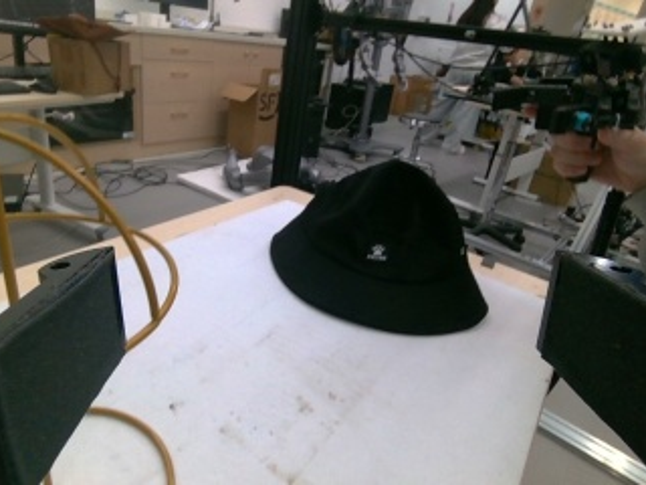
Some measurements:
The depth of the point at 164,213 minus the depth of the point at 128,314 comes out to 66.7 inches.
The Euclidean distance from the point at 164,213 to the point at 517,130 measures 76.7 inches.
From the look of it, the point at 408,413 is 16.3 inches from the camera.
